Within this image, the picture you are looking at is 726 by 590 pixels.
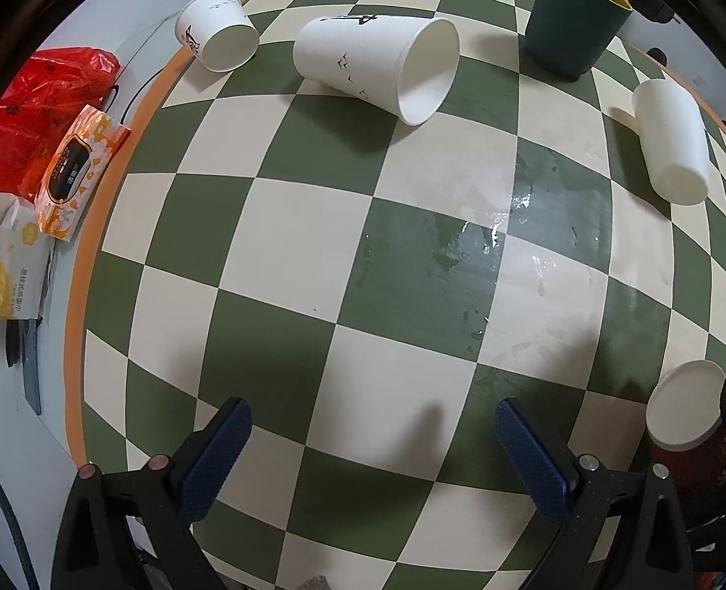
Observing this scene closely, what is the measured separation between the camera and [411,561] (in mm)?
137

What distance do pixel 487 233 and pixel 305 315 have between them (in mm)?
112

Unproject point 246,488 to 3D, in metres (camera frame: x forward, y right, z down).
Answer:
(0.155, -0.078, 0.126)

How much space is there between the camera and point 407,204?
161mm

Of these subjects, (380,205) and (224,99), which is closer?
(380,205)

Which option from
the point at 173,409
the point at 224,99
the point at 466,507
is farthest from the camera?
the point at 224,99

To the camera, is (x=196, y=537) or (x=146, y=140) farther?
(x=146, y=140)

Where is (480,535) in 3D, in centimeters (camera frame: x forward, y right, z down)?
(13.5, 7.6, 15.5)

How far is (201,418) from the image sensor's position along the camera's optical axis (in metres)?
0.163

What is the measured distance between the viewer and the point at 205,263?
0.173m

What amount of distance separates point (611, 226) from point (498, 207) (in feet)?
0.292

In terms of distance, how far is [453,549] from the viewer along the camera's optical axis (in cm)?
13.5

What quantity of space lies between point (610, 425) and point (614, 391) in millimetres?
24

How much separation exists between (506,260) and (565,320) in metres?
0.051

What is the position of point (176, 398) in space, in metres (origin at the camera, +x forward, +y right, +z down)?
(0.167, -0.129, 0.069)

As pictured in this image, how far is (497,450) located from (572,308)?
0.094 metres

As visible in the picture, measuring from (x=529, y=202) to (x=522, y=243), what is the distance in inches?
1.11

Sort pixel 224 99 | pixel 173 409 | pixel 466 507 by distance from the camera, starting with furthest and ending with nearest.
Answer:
1. pixel 224 99
2. pixel 173 409
3. pixel 466 507

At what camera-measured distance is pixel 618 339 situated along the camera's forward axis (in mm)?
137

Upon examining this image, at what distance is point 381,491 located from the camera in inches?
5.76

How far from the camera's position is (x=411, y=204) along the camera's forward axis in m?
0.161

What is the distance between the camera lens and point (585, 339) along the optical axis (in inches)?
5.56

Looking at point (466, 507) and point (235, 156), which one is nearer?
point (466, 507)
